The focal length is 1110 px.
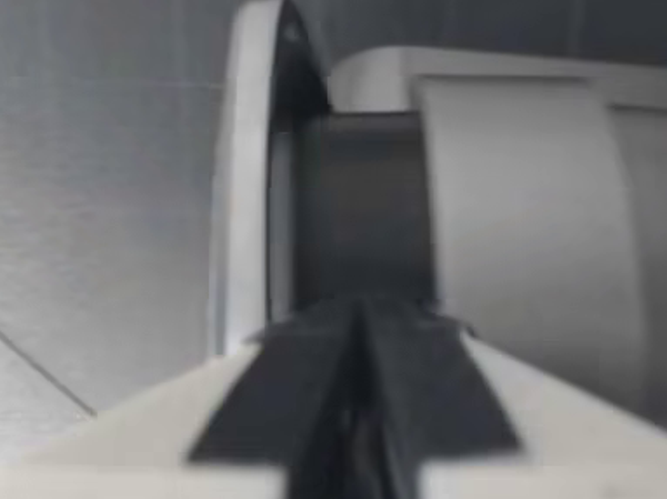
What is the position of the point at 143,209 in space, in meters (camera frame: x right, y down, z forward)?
(-0.072, -0.015, 0.426)

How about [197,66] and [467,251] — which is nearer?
[467,251]

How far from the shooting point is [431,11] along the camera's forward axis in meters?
0.395

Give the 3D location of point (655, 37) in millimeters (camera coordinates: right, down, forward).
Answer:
(115, -76, 397)

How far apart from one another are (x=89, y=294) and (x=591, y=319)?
0.307 metres

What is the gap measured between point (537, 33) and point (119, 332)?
19.7 cm

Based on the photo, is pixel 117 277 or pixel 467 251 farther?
pixel 117 277

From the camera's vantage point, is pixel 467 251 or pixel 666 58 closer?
pixel 467 251

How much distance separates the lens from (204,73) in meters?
0.405

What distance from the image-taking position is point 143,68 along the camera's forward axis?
40.5cm

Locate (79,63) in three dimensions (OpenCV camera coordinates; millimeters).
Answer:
(-92, -67, 404)

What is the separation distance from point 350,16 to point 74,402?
0.188m

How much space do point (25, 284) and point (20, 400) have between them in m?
0.048

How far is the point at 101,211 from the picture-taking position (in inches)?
16.78

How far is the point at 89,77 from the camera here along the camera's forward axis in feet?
1.331

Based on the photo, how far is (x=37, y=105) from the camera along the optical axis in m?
0.410

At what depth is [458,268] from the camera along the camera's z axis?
0.522ft

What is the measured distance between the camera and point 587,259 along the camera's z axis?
162 mm

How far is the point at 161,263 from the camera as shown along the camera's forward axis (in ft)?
1.421

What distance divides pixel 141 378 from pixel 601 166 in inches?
12.06

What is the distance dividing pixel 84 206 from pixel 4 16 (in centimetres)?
7.5
